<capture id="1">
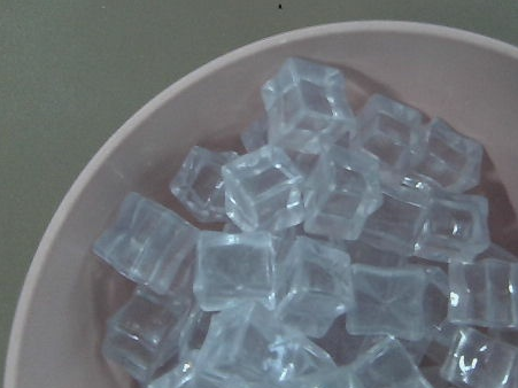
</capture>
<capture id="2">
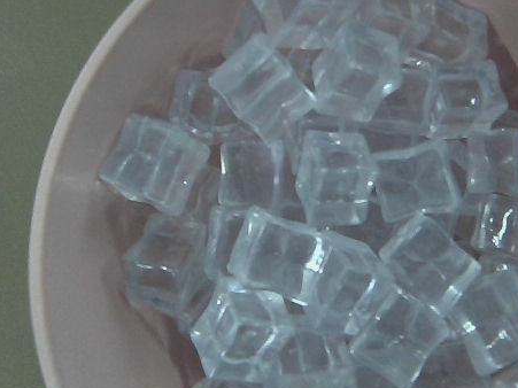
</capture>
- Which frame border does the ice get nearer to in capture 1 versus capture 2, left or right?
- Left
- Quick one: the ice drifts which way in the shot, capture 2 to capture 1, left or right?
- Left
